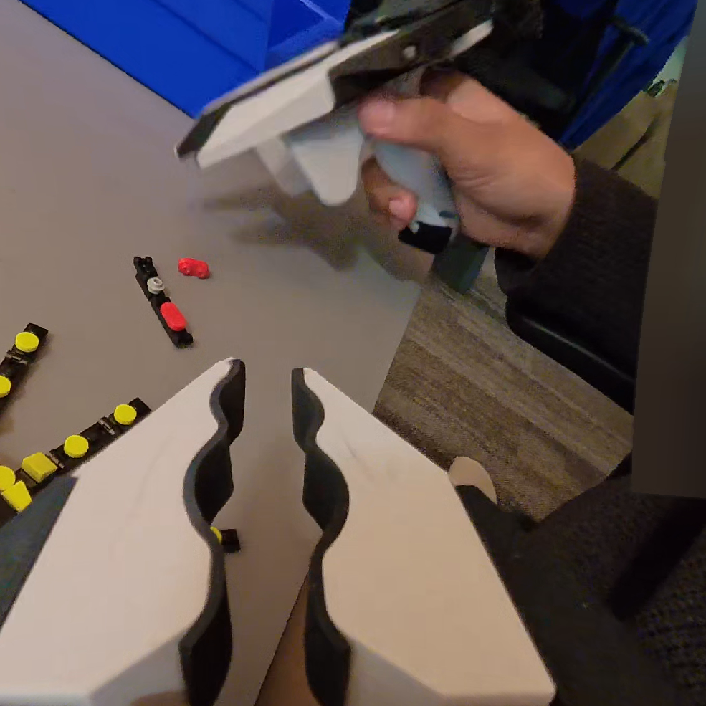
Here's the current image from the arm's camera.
Point (x=415, y=417) lies at roughly 59.1 inches from the camera.
The z-distance from the camera to point (x=512, y=127) is 12.8 inches.
Checking point (x=617, y=136) against point (x=439, y=248), the one with less depth is point (x=439, y=248).
Point (x=14, y=654) sits 2.3 inches from the camera.
Measured from the camera, point (x=502, y=256) is 14.7 inches away.
The camera is separated from point (x=300, y=151) by 11.0 inches.
